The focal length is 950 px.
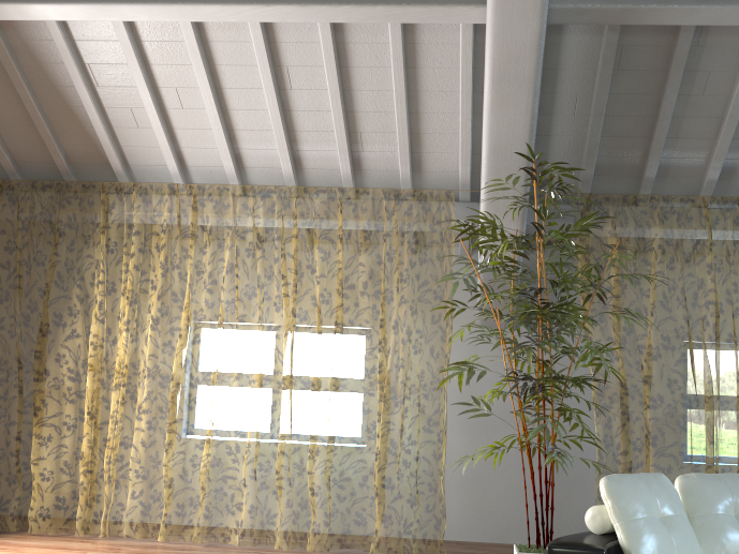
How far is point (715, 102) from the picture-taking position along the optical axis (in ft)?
19.8

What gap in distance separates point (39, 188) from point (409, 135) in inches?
469

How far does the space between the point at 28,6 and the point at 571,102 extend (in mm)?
3376

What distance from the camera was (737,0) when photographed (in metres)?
5.10

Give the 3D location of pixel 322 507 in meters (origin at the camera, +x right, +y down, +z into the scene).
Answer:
(-0.67, 3.29, 13.61)

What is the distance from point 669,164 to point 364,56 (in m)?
2.28

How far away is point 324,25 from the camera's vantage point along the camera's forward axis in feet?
18.7

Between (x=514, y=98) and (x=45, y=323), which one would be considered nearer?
(x=514, y=98)

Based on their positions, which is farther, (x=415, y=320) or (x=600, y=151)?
(x=415, y=320)

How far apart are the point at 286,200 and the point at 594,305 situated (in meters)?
5.10

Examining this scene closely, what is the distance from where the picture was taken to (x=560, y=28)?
5646 millimetres

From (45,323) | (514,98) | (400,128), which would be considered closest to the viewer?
(514,98)

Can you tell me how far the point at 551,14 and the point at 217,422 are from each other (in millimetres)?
10799

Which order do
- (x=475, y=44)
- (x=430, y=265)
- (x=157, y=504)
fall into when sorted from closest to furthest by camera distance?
1. (x=475, y=44)
2. (x=430, y=265)
3. (x=157, y=504)

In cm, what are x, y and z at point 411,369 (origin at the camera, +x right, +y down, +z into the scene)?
(59, 130, 1342)

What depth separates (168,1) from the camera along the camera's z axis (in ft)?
17.8

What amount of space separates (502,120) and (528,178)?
0.37 m

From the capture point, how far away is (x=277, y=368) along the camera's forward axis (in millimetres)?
14291

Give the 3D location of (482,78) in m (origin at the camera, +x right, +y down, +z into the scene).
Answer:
(0.72, -1.27, 6.05)

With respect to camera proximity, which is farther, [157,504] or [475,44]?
[157,504]

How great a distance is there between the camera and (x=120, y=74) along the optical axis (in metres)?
6.32

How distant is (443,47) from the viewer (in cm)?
586

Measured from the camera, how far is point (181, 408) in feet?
48.2
